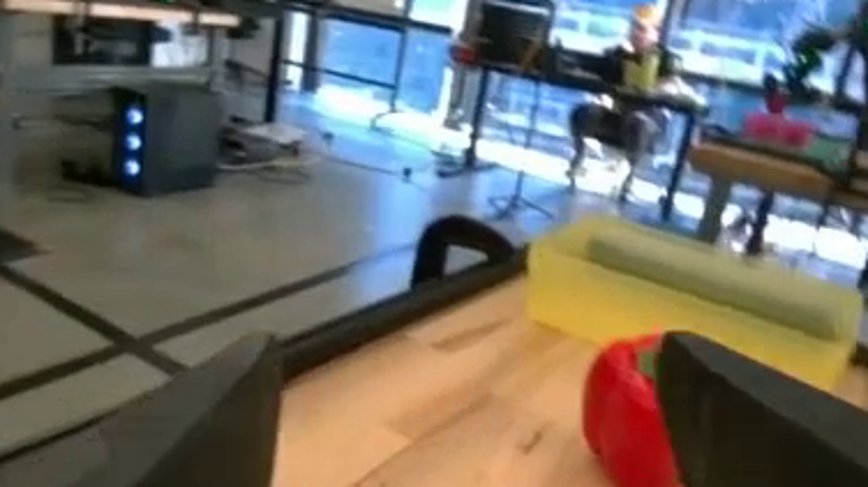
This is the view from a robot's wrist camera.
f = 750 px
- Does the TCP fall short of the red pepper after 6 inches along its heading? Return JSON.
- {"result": true}
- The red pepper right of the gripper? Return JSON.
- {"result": true}
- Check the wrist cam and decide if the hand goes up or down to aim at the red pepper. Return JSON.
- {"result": "down"}
